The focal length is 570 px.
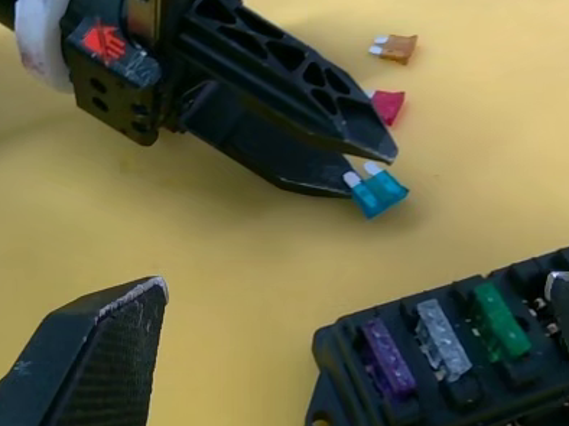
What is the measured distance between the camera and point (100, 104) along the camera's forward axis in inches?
7.74

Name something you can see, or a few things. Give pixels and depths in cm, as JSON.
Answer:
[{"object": "orange fuse", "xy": [397, 45], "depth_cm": 27.6}, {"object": "black fuse box", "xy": [490, 370], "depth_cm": 14.4}]

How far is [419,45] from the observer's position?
0.28 metres

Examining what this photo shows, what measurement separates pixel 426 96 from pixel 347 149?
0.280ft

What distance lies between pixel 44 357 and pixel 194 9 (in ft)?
0.45

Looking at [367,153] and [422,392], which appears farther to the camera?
[367,153]

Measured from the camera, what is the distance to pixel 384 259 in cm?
19.9

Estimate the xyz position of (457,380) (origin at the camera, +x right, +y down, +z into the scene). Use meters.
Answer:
(0.042, 0.041, 0.136)

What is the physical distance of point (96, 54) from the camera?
0.577ft

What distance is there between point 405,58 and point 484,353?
0.17 m

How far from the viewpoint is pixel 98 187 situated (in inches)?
8.70

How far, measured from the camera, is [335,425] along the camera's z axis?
0.504 feet

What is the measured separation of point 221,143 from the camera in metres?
0.22

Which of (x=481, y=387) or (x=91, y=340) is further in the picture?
(x=481, y=387)

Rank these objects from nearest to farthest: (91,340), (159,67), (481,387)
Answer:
(91,340), (481,387), (159,67)

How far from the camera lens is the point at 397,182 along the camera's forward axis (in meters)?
0.21

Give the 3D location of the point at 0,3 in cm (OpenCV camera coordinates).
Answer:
(-9.3, -6.9, 19.4)
